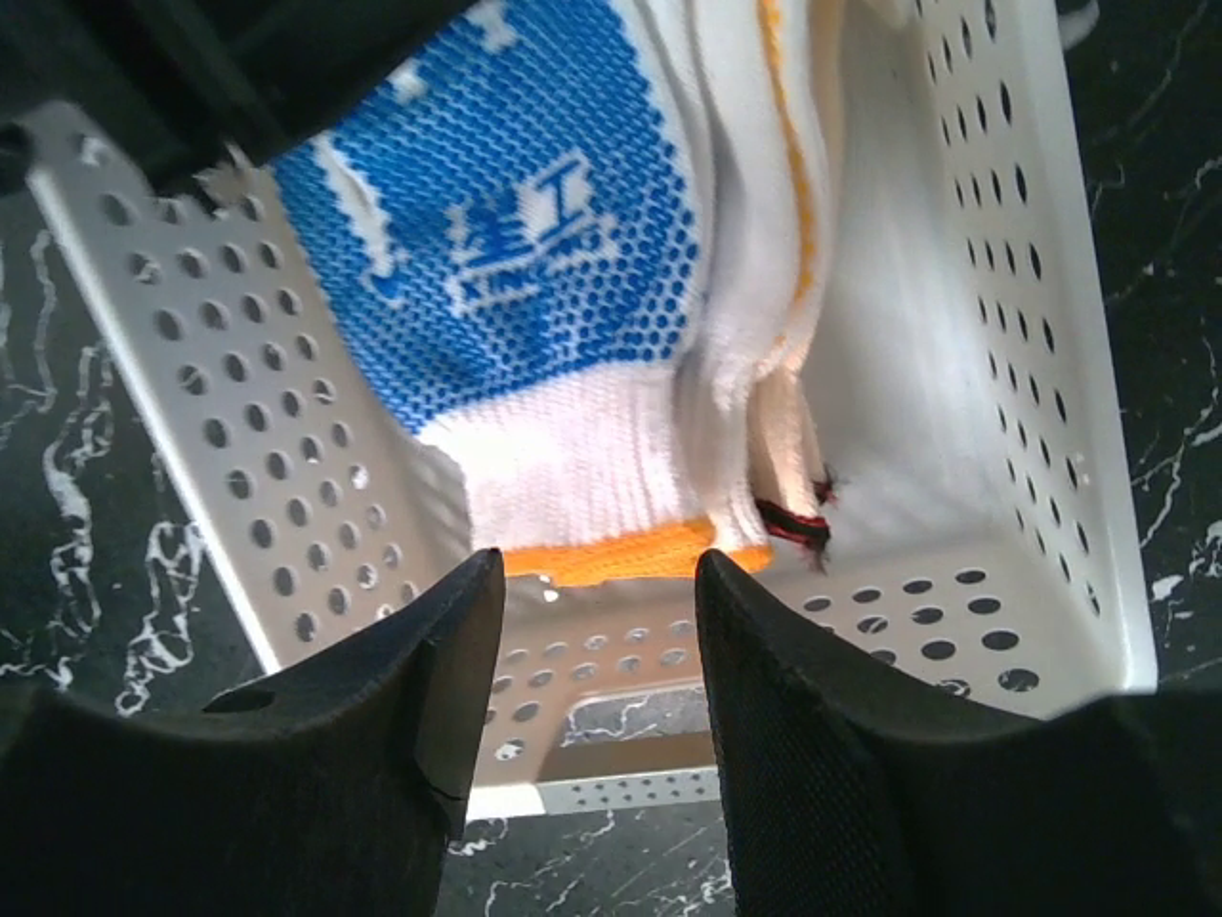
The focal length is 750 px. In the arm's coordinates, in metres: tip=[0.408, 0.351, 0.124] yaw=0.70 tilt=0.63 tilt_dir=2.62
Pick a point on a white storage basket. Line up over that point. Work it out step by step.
White storage basket: pixel (986, 568)
Where the gripper would land: (641, 502)
Error right in the picture ≈ 0.092 m
Error up in the picture ≈ -0.026 m
Picture right, in the arm's axes = (cos(yaw), sin(yaw)) = (cos(0.70), sin(0.70)) = (0.765, 0.644)
Picture up, in the arm's axes = (-sin(yaw), cos(yaw)) = (-0.644, 0.765)
Move = error right × picture right + error up × picture up = 0.092 × (0.765, 0.644) + (-0.026) × (-0.644, 0.765) = (0.087, 0.039) m
Goal = tip + move = (0.408, 0.351) + (0.087, 0.039) = (0.495, 0.390) m
Length of the move = √(0.087² + 0.039²) = 0.095 m
Lined up before the move (within 0.02 m)? 0.095 ≥ 0.02, so no
